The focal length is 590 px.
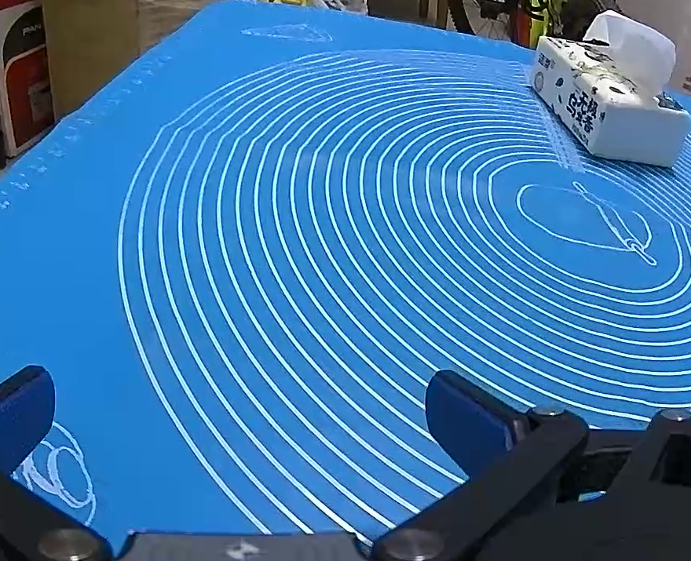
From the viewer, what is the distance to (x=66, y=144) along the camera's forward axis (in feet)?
1.047

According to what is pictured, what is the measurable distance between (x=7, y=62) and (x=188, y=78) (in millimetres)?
801

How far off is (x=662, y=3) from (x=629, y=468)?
1767mm

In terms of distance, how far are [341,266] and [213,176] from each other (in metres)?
0.096

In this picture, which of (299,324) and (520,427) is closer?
(520,427)

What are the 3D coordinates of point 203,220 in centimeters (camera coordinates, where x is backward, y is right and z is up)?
(-28.4, -7.0, 2.9)

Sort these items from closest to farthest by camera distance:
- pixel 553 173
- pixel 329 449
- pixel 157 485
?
pixel 157 485, pixel 329 449, pixel 553 173

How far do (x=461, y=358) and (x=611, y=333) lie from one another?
0.280 feet

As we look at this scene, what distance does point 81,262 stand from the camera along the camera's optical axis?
246 millimetres

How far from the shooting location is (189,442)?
191 millimetres

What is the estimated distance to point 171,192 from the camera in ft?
0.974

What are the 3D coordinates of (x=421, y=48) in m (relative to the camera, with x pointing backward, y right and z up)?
(-0.534, 0.079, 0.221)

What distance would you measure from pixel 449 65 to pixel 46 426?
47.7 cm

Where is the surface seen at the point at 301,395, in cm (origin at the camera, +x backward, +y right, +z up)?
(-21.5, -1.5, -4.3)

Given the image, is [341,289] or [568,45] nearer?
[341,289]

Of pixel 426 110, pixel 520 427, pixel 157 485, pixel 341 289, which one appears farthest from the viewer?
pixel 426 110

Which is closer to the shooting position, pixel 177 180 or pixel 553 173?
pixel 177 180

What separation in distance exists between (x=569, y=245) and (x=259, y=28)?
370 millimetres

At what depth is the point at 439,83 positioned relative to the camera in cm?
47.1

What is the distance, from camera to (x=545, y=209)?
33.9 cm

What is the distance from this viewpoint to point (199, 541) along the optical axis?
62 mm

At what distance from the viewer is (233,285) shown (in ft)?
0.828

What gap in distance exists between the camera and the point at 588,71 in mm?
407
